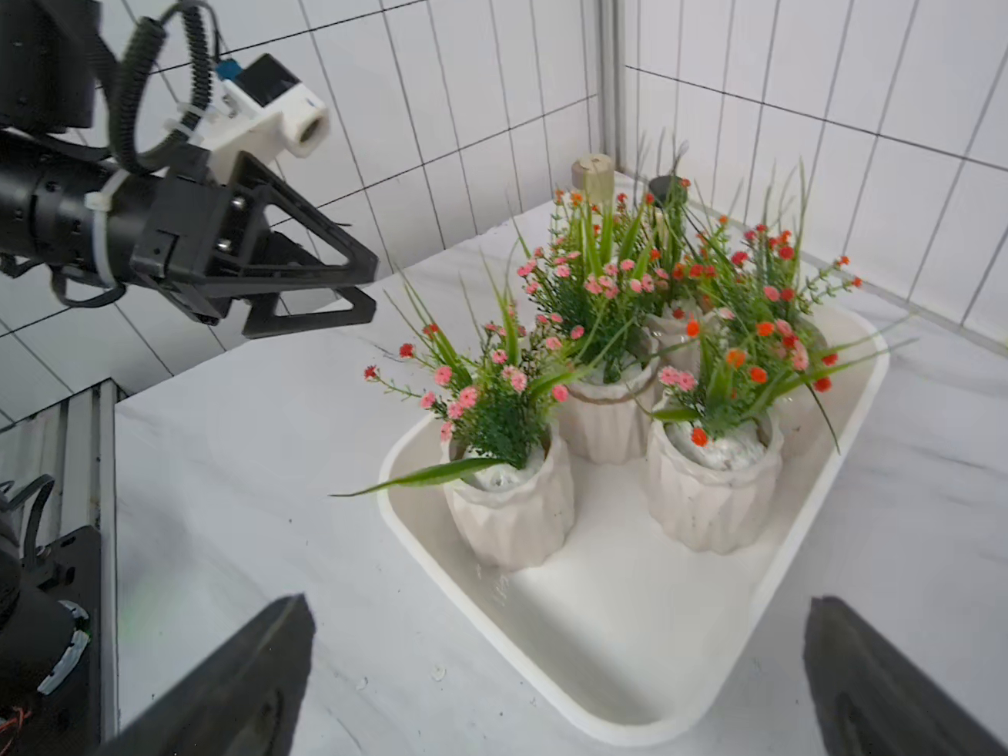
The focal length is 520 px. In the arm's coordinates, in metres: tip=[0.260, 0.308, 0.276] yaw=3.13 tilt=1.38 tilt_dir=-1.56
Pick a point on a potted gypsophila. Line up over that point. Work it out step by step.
Potted gypsophila: at (502, 472)
Spot straight below the gripper: below the image
Error right in the image ≈ -0.052 m
Error up in the image ≈ 0.166 m
Image right, in the arm's axes = (cos(yaw), sin(yaw)) = (cos(3.13), sin(3.13)) = (-1.000, 0.012)
Image up, in the arm's axes = (-sin(yaw), cos(yaw)) = (-0.012, -1.000)
Move = error right × image right + error up × image up = -0.052 × (-1.000, 0.012) + 0.166 × (-0.012, -1.000) = (0.050, -0.167) m
Goal = tip + move = (0.260, 0.308) + (0.050, -0.167) = (0.310, 0.141) m
Length of the move = √(0.050² + (-0.167)²) = 0.174 m
Lined up to begin with (within 0.02 m)? 0.174 ≥ 0.02, so no
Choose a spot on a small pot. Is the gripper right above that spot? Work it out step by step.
Small pot: at (708, 505)
Spot straight below the gripper: below the image
Error right in the image ≈ 0.077 m
Error up in the image ≈ 0.154 m
Image right, in the arm's axes = (cos(yaw), sin(yaw)) = (cos(3.13), sin(3.13)) = (-1.000, 0.012)
Image up, in the arm's axes = (-sin(yaw), cos(yaw)) = (-0.012, -1.000)
Move = error right × image right + error up × image up = 0.077 × (-1.000, 0.012) + 0.154 × (-0.012, -1.000) = (-0.079, -0.153) m
Goal = tip + move = (0.260, 0.308) + (-0.079, -0.153) = (0.181, 0.155) m
Length of the move = √((-0.079)² + (-0.153)²) = 0.172 m
Lined up (within 0.02 m)? 0.172 ≥ 0.02, so no
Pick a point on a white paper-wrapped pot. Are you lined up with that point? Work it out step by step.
White paper-wrapped pot: at (604, 421)
Spot straight below the gripper: below the image
Error right in the image ≈ 0.016 m
Error up in the image ≈ 0.227 m
Image right, in the arm's axes = (cos(yaw), sin(yaw)) = (cos(3.13), sin(3.13)) = (-1.000, 0.012)
Image up, in the arm's axes = (-sin(yaw), cos(yaw)) = (-0.012, -1.000)
Move = error right × image right + error up × image up = 0.016 × (-1.000, 0.012) + 0.227 × (-0.012, -1.000) = (-0.019, -0.227) m
Goal = tip + move = (0.260, 0.308) + (-0.019, -0.227) = (0.241, 0.081) m
Length of the move = √((-0.019)² + (-0.227)²) = 0.228 m
Lined up (within 0.02 m)? 0.228 ≥ 0.02, so no
